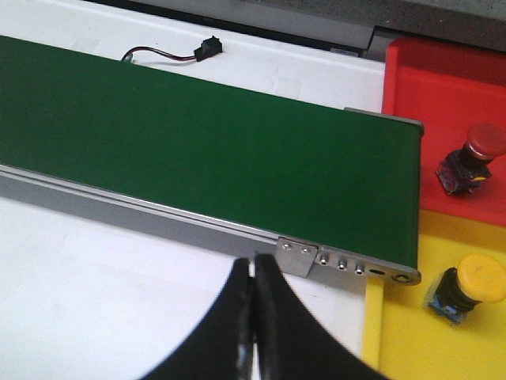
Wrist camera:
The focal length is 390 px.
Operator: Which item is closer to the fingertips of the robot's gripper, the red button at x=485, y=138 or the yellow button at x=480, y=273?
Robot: yellow button
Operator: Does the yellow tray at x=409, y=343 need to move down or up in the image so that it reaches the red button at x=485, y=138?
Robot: up
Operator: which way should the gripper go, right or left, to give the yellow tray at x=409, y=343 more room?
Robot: left
